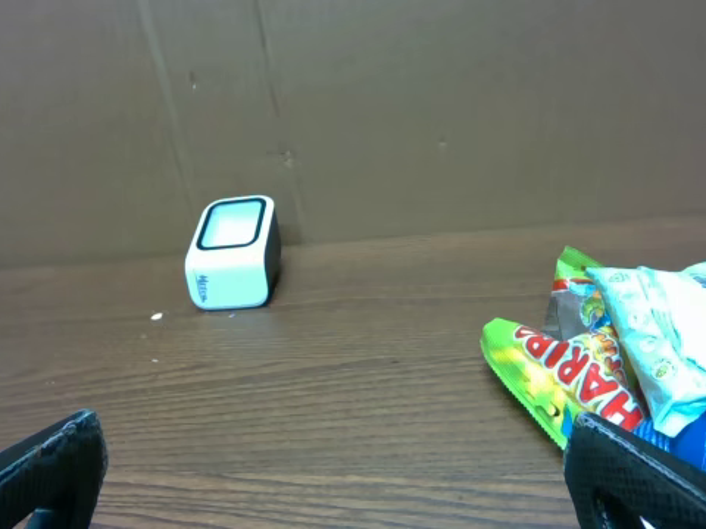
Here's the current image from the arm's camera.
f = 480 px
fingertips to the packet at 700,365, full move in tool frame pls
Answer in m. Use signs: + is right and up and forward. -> 0.188, -0.077, 0.128
